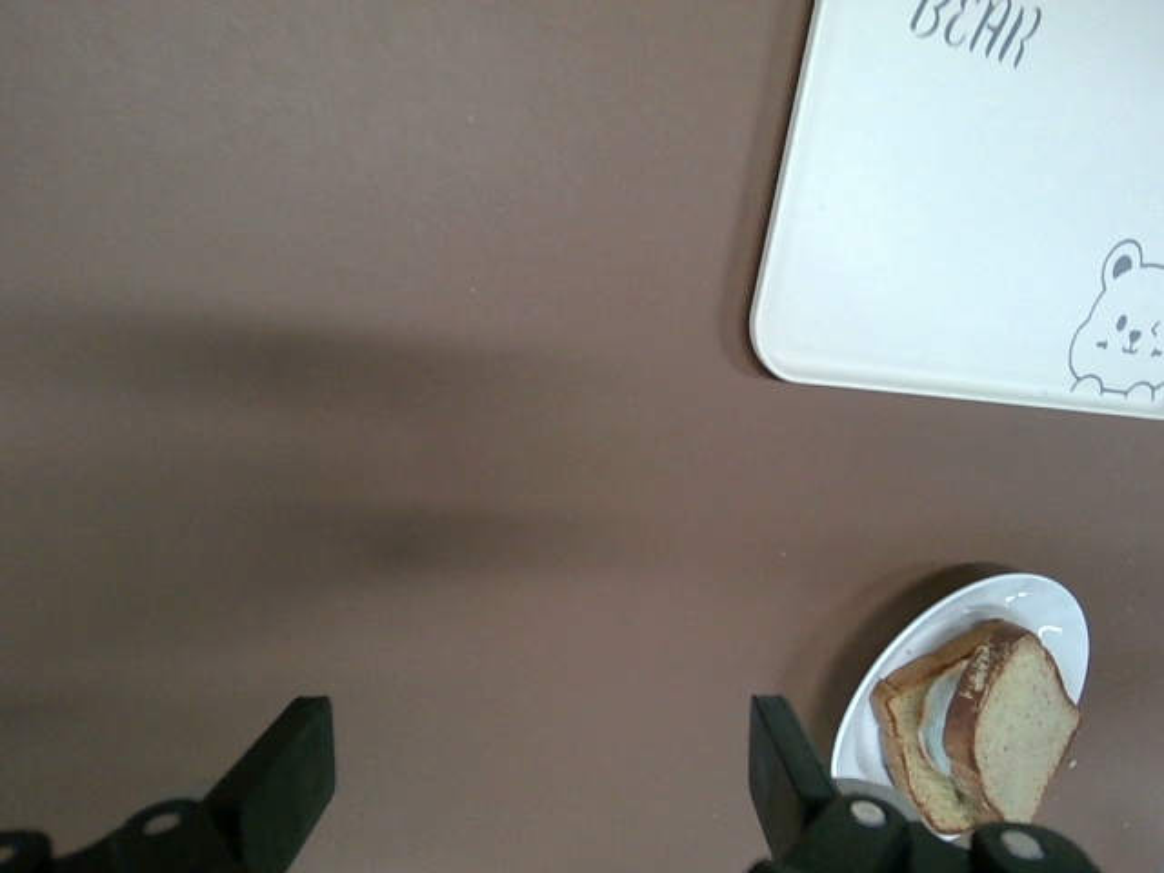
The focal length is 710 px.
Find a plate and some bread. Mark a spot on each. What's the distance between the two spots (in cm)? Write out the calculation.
Plate: at (1032, 601), depth ≈ 47.3 cm
Bread: at (1012, 719), depth ≈ 44.2 cm
Difference across the image ≈ 7.5 cm
Depth difference = 47.3 - 44.2 = 3.1 cm
Distance = √(difference across the image² + depth difference²) = √(7.5² + 3.1²) = 8.1 cm
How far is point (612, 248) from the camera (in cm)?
32.7
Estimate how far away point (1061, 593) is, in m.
0.470
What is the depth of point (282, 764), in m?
0.126
